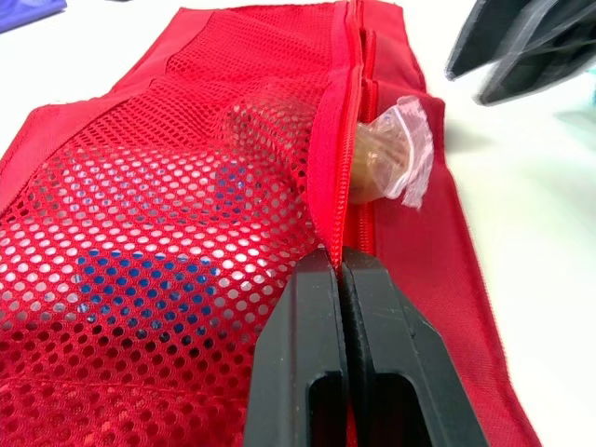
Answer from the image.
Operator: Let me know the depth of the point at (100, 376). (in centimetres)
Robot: 8.7 cm.
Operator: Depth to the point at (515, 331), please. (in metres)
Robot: 0.106 m.
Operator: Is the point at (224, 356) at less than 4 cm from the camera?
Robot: No.
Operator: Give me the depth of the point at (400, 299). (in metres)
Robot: 0.069 m.
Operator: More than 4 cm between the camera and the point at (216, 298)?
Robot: Yes.
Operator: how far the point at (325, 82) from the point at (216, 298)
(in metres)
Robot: 0.123 m.
